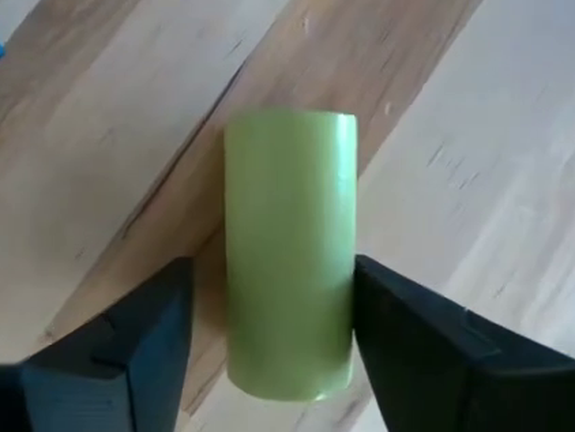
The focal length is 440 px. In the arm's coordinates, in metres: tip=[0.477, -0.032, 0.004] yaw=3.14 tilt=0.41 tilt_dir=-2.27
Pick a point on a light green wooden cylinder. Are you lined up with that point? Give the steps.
Light green wooden cylinder: pixel (288, 252)
Going straight down, the gripper lands at: (276, 273)
Gap right in the picture ≈ -0.004 m
Gap up in the picture ≈ 0.008 m
Picture right, in the arm's axes = (cos(yaw), sin(yaw)) = (cos(3.14), sin(3.14)) = (-1.000, 0.002)
Picture up, in the arm's axes = (-sin(yaw), cos(yaw)) = (-0.002, -1.000)
Move = gap right × picture right + gap up × picture up = -0.004 × (-1.000, 0.002) + 0.008 × (-0.002, -1.000) = (0.004, -0.008) m
Goal = tip + move = (0.477, -0.032) + (0.004, -0.008) = (0.481, -0.040) m
Length of the move = √(0.004² + (-0.008)²) = 0.009 m
Lined up (within 0.02 m)? 0.009 < 0.02, so yes
